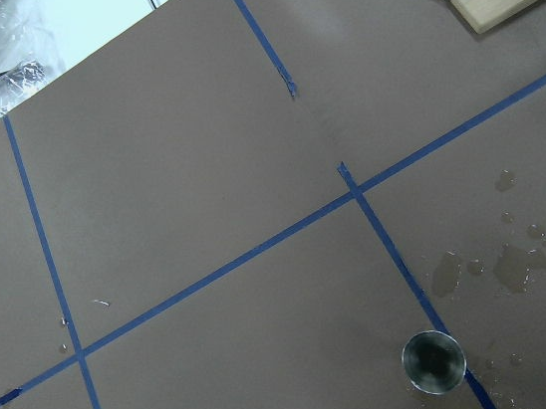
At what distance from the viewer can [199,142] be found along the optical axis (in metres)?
0.609

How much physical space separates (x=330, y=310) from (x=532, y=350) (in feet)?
0.655

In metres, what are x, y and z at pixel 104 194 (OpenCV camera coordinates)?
(-0.230, -0.014, 0.635)

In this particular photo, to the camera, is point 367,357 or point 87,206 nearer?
point 367,357

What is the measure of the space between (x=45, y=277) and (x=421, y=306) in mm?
489

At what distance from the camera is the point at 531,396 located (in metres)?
0.430

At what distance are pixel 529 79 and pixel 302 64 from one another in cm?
26.1

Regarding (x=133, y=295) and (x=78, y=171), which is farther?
(x=78, y=171)

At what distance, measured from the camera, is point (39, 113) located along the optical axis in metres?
0.706

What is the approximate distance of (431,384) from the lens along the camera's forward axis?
0.362 m

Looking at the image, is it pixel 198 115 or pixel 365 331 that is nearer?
pixel 365 331

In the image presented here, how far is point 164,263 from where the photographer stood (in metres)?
0.582

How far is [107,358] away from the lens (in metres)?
0.574

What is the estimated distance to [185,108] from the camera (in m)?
0.628

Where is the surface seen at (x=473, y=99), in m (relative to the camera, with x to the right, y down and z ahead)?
(0.224, -0.118, 0.515)

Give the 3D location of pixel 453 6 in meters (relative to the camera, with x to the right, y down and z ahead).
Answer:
(0.214, -0.235, 0.548)

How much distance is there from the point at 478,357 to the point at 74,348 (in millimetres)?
479

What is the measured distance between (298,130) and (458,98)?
0.613ft

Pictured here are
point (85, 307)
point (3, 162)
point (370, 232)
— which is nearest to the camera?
point (370, 232)

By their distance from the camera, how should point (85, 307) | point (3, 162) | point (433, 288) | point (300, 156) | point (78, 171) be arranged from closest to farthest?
point (433, 288) → point (300, 156) → point (85, 307) → point (78, 171) → point (3, 162)

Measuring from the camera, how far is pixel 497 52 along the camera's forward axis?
1.703ft

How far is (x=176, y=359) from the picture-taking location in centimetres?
54.6

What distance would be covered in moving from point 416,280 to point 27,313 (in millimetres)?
508
